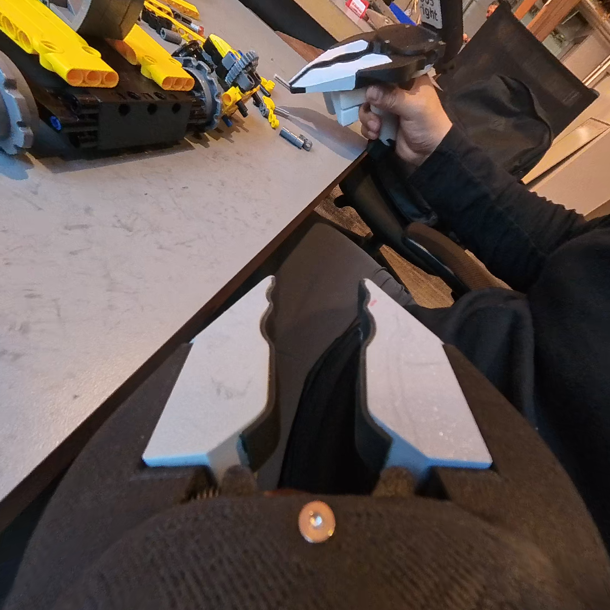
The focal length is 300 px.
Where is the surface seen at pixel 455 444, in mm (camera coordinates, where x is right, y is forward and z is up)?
(33, 63, -30)

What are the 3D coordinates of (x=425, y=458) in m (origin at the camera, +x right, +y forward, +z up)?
(0.025, 0.061, -0.032)

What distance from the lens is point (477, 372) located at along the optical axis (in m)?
0.081

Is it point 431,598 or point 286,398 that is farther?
point 286,398

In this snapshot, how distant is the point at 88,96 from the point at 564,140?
20.399ft

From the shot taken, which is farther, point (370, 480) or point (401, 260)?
point (401, 260)

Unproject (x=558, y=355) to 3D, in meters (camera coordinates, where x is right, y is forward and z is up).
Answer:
(0.161, 0.184, -0.032)

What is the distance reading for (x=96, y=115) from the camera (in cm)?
14.3

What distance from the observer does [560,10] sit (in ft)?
8.279

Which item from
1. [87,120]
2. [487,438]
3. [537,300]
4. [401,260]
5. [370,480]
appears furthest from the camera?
[401,260]

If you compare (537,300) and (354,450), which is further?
(537,300)

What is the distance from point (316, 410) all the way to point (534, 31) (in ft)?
13.251

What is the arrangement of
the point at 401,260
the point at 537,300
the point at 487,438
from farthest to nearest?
the point at 401,260, the point at 537,300, the point at 487,438

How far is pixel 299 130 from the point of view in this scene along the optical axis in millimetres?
324

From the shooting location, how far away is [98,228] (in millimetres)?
139

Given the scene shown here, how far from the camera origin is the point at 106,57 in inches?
6.18

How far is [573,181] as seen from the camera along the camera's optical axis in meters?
4.034

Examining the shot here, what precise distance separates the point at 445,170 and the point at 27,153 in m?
0.379

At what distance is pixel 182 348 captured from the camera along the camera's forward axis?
0.305ft

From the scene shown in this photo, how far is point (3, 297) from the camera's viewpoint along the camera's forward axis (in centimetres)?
10.6

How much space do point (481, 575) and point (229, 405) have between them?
0.056 metres

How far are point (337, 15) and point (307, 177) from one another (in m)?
0.381

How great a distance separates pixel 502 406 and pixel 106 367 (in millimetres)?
122
